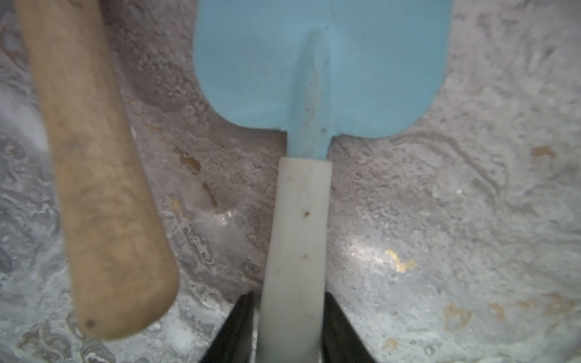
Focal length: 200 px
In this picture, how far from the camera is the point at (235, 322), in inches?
2.9 in from the camera.
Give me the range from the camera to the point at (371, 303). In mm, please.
About 94 mm from the camera.
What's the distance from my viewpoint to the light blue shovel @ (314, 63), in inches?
Maybe 2.5 in.
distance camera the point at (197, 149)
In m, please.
0.075 m, roughly.
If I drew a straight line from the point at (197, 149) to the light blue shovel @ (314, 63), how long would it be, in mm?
~49 mm
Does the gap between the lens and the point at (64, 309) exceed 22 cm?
no
